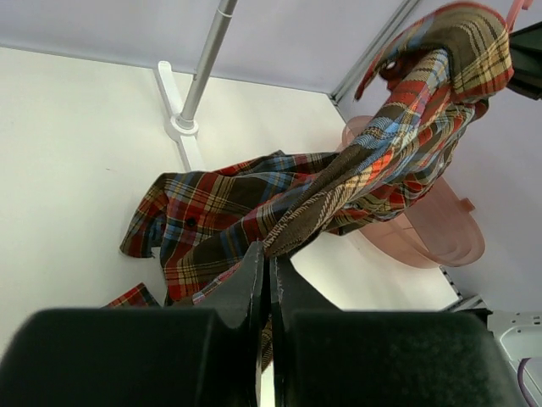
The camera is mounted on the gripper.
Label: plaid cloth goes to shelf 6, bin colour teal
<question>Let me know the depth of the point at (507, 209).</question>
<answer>0.768 m</answer>
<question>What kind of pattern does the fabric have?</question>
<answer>It has a plaid pattern with red, blue, dark and yellowish lines.</answer>
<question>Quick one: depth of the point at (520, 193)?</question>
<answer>0.744 m</answer>
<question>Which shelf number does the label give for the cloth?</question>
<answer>Shelf 6</answer>
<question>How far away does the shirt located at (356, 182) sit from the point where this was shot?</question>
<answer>0.141 m</answer>
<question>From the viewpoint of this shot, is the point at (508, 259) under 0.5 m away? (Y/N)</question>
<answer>N</answer>
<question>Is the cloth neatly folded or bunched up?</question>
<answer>Bunched up</answer>
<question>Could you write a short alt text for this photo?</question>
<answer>A robot gripper holds a piece of plaid cloth above a white surface, with a pinkish plastic object behind it.</answer>
